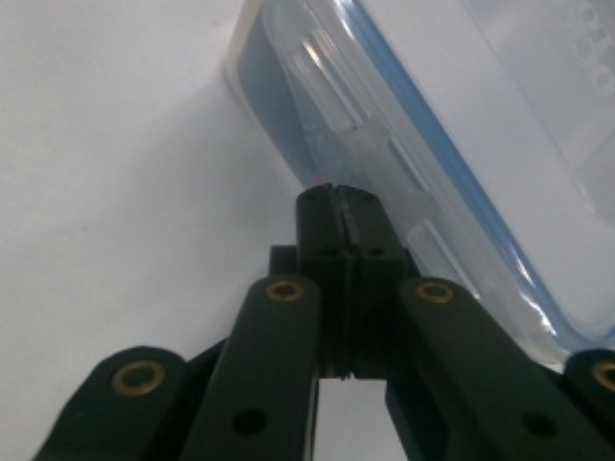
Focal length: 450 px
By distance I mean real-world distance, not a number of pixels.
distance between point x=272, y=173 and point x=613, y=379 = 10.3 centimetres
point x=564, y=328 observed depth = 8.8 centimetres
point x=272, y=173 range from camera = 14.1 centimetres
point x=613, y=379 or point x=496, y=239 nearer camera = point x=613, y=379
distance from camera to point x=507, y=315 = 8.9 centimetres
sensor-to-point x=188, y=252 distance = 12.6 centimetres
point x=313, y=313 range from camera = 7.2 centimetres
straight-line distance point x=564, y=328 to point x=188, y=252 = 9.4 centimetres
